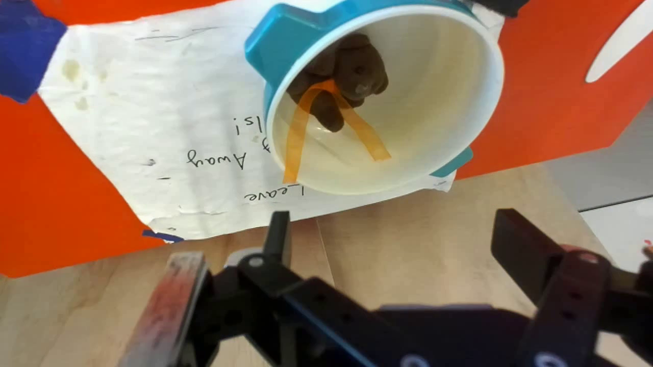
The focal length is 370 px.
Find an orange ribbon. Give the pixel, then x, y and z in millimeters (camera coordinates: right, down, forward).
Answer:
[299,137], at (-17, -28, 224)

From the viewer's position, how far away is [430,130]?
0.236m

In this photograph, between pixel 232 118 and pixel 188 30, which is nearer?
pixel 188 30

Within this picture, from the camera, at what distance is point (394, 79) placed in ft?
0.804

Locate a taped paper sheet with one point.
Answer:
(143, 117)

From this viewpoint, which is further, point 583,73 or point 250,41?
point 583,73

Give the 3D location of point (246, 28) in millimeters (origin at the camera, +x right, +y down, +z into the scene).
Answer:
(-45, -86, 206)

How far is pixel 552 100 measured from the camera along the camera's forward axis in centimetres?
30.2

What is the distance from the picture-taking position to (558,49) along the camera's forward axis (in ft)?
0.860

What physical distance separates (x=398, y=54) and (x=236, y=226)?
0.211 meters

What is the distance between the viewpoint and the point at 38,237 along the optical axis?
12.19 inches

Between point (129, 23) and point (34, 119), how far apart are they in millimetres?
90

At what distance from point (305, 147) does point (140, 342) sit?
168 millimetres

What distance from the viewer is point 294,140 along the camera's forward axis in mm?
220

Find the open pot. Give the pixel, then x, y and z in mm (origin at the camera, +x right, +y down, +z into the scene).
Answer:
(433,102), at (67, -52, 236)

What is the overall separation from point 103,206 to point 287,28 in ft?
0.751

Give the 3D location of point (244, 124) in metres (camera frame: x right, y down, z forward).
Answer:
(-0.057, -0.042, 0.258)

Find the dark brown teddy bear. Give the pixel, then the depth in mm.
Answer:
(357, 69), 212 mm

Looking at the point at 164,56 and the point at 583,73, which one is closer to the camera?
the point at 164,56

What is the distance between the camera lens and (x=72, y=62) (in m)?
0.202

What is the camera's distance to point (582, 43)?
0.857 feet
